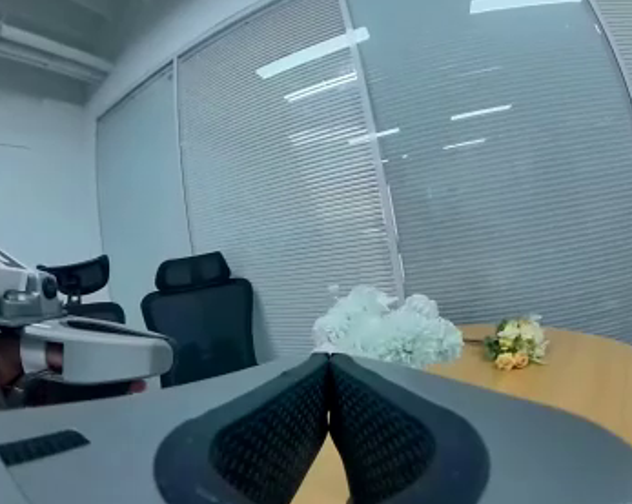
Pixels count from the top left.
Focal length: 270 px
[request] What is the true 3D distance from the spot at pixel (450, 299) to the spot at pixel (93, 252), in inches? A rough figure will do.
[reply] It comes to 94in.
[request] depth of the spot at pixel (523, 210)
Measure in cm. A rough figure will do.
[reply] Roughly 84cm from the viewpoint.
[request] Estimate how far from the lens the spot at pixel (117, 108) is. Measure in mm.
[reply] 1652mm, roughly.
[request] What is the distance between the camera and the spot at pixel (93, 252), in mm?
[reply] 1820mm or so.
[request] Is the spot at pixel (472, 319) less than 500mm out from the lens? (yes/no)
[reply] No
